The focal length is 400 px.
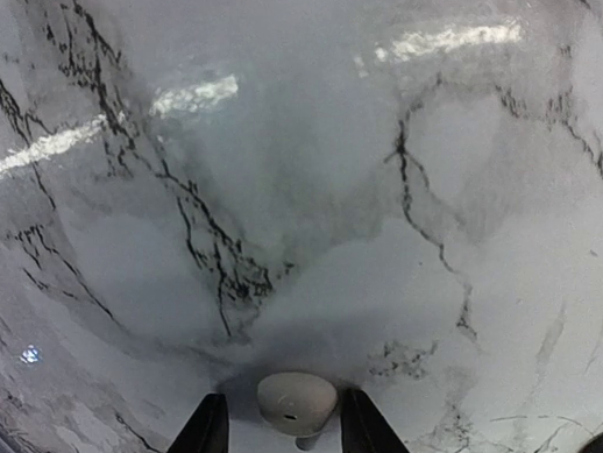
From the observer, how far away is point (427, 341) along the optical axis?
86 mm

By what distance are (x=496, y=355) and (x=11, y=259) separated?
0.391 ft

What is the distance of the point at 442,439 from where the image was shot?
106 mm

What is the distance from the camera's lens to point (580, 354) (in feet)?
0.303

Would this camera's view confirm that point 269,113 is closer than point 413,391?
Yes

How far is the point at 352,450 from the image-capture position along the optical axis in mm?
84

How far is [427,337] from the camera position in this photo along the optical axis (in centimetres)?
8.5

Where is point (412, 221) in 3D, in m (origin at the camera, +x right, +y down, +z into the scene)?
(0.020, -0.001, 0.072)

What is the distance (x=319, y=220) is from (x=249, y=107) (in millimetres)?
23

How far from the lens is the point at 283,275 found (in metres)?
0.077

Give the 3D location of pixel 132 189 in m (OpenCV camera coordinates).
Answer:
(-0.031, -0.007, 0.069)

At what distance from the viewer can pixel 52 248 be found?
0.244 ft

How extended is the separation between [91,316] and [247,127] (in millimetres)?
57

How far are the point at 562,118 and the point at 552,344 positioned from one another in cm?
6.0

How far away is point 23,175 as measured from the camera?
0.219 ft

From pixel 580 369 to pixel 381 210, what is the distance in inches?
3.42

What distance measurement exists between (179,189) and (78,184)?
2.1 cm

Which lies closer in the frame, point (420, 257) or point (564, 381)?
point (420, 257)

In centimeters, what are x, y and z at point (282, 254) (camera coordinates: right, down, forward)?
(-0.4, 0.5, 7.5)

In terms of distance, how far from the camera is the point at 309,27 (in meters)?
0.057

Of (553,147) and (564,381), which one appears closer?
(553,147)
